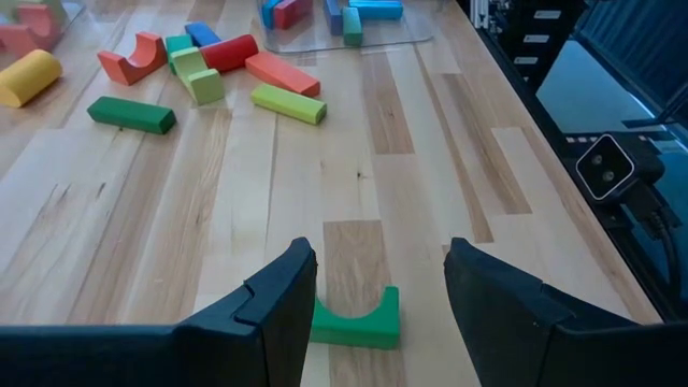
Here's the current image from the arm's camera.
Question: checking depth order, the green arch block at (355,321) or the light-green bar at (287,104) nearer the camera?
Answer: The green arch block

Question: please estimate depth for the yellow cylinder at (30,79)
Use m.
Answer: Approx. 0.339 m

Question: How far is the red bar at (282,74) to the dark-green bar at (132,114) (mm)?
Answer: Approx. 150 mm

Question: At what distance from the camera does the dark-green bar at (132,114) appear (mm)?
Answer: Approx. 323 mm

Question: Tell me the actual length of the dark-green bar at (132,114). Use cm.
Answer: Approx. 7.9 cm

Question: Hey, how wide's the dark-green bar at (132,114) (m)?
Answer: Approx. 0.026 m

